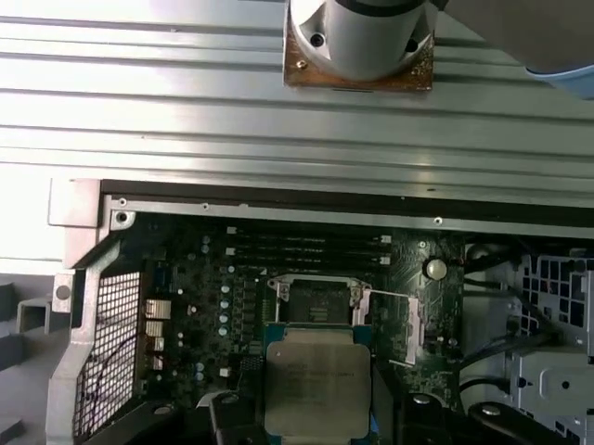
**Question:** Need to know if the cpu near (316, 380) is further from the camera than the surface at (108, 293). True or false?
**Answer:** False

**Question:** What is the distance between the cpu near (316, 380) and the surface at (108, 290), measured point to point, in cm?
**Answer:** 19.2cm

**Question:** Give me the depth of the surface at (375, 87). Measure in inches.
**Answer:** Maybe 15.3in.

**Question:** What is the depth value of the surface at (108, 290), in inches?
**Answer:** Around 10.7in.

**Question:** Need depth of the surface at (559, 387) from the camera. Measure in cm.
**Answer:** The depth is 27.9cm.

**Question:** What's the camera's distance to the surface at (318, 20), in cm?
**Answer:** Close to 34.7cm.

